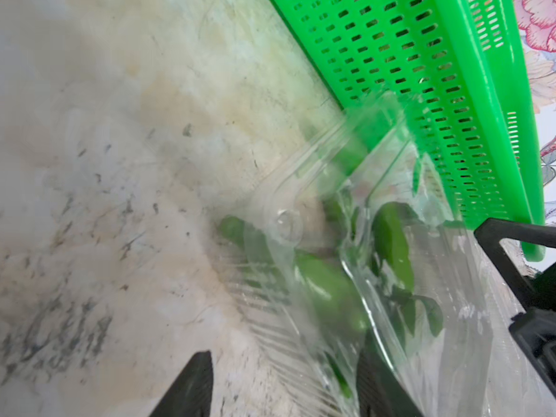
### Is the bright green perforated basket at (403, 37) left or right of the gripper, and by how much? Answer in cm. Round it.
right by 6 cm

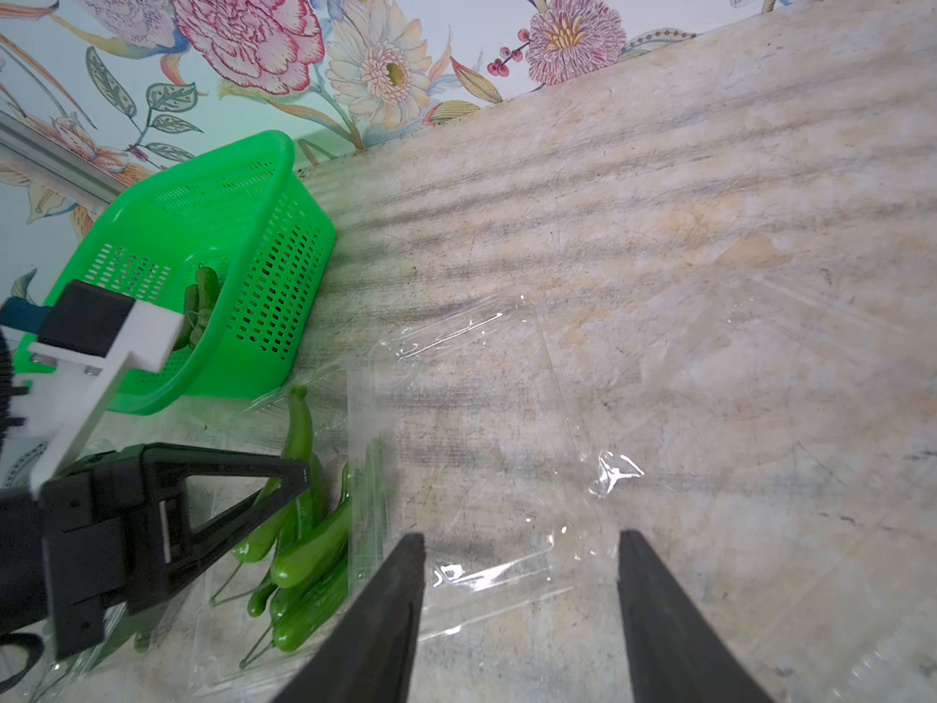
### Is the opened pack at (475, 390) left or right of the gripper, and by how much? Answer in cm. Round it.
left by 4 cm

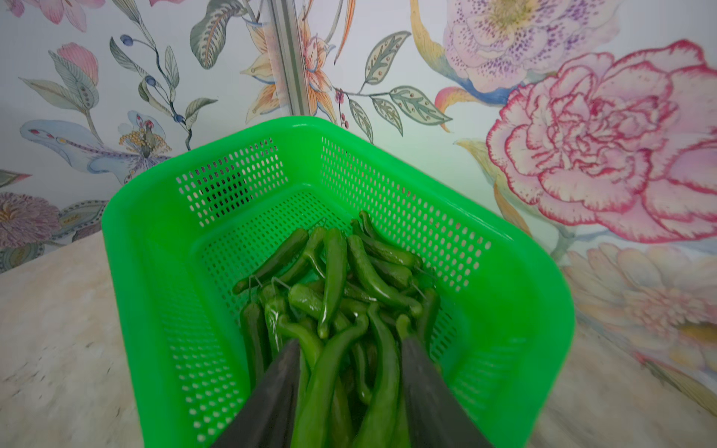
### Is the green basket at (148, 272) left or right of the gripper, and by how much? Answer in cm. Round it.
left by 17 cm

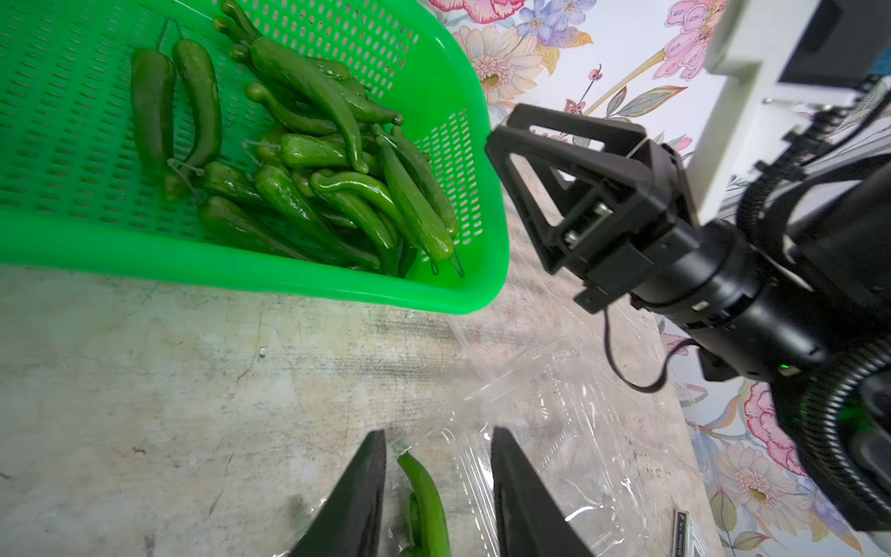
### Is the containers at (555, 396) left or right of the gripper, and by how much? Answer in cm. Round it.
right by 14 cm

